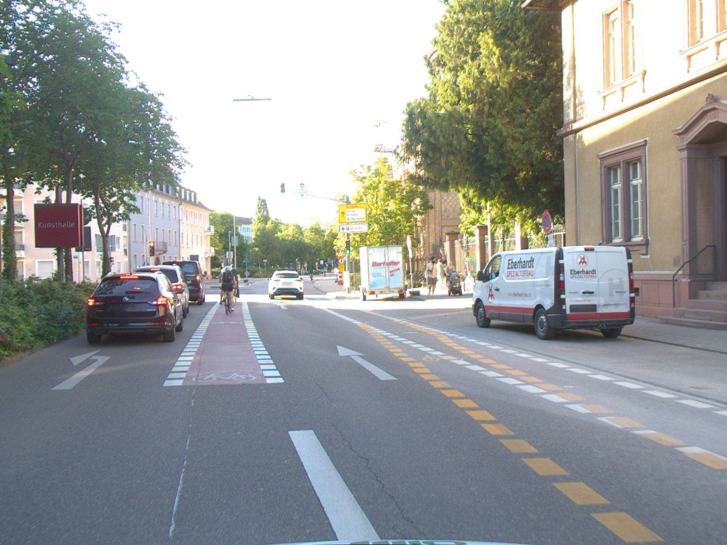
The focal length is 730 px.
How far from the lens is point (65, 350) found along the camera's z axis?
47.5 ft

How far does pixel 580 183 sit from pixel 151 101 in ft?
47.6

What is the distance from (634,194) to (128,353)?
1486cm

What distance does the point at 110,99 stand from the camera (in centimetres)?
2204

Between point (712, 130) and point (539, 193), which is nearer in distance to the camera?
point (712, 130)

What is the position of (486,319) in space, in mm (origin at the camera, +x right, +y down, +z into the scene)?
(3224, 1179, 19233)

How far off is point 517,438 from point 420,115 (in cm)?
2088

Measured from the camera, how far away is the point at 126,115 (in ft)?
78.5

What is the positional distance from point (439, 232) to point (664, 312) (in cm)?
2816

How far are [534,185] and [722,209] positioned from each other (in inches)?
401

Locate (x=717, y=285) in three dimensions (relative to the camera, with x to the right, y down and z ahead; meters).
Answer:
(8.66, 0.30, 17.88)

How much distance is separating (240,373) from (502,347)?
5817 mm

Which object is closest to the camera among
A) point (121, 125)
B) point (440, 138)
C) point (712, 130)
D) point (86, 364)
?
point (86, 364)

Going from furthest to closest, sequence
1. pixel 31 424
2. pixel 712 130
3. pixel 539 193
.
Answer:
pixel 539 193, pixel 712 130, pixel 31 424

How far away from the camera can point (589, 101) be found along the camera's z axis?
76.9 feet

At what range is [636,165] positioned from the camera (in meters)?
20.9

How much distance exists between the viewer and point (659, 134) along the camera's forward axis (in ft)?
64.4

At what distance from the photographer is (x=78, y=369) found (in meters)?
11.7

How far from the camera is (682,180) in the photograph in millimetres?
18572

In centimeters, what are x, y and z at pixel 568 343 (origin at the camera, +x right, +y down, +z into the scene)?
(417, 138, 1490)

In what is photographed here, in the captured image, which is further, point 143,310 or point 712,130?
point 712,130

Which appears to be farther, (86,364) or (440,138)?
(440,138)

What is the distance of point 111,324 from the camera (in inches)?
588
